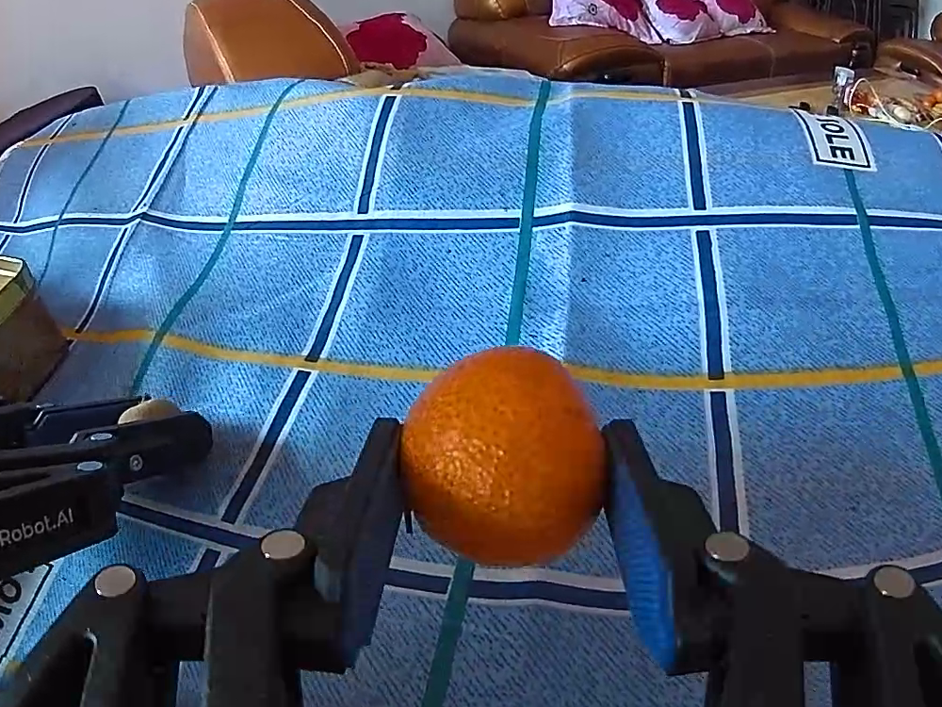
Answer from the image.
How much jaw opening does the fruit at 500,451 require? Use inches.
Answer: 1.5
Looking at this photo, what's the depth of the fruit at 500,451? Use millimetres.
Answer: 98
